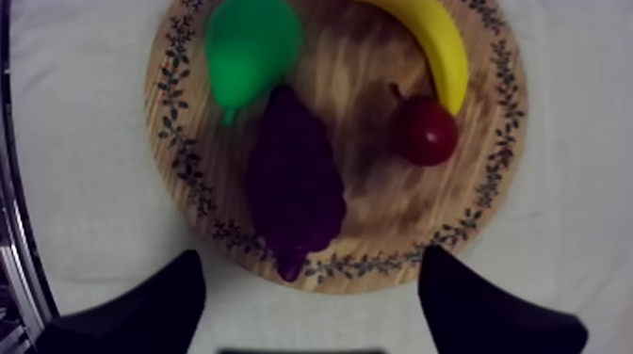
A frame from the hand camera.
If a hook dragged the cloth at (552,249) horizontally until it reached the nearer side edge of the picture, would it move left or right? Right
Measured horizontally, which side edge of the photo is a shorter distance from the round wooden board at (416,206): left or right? Right
